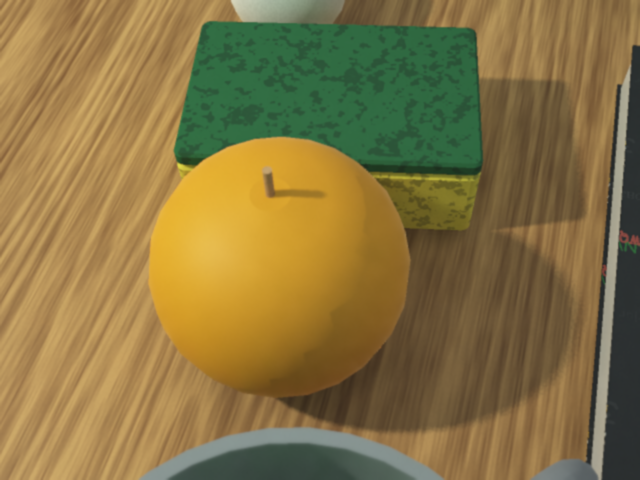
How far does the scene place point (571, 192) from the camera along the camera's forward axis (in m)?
0.299

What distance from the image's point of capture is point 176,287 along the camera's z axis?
8.41 inches

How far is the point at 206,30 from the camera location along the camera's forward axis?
0.976 ft

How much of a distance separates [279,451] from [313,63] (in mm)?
170

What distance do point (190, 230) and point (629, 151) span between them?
0.161 metres

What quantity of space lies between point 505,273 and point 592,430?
0.061m

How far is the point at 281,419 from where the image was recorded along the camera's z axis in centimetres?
25.2

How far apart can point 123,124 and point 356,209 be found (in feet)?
0.483

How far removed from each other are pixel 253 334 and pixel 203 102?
103mm

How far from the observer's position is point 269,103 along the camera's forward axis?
276 millimetres

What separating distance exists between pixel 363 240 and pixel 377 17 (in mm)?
175

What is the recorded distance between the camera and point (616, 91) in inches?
12.86

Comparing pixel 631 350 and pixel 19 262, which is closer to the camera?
pixel 631 350

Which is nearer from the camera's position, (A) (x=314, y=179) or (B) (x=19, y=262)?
(A) (x=314, y=179)

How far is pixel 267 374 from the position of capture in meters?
0.215

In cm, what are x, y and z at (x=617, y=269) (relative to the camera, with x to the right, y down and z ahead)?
(9.5, 0.9, 25.3)

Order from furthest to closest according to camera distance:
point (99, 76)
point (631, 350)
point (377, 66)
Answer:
point (99, 76), point (377, 66), point (631, 350)

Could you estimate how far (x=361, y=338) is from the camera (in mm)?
217

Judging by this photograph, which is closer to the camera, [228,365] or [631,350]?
[228,365]

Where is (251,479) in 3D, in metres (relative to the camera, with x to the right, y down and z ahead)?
(-0.014, 0.049, 0.164)

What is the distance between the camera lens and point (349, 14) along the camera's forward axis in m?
0.358

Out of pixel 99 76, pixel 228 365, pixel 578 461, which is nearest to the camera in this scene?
pixel 578 461

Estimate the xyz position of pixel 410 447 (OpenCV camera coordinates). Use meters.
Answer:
(0.028, 0.064, 0.246)
